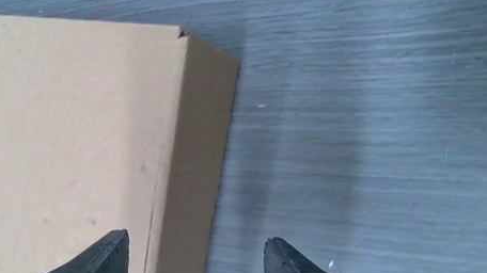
[request] lateral delta fingertips to the cardboard at x=19, y=138
[reply] 93 mm left
[request] how far till the fingertips are even with the cardboard at x=19, y=138
[reply] 80 mm
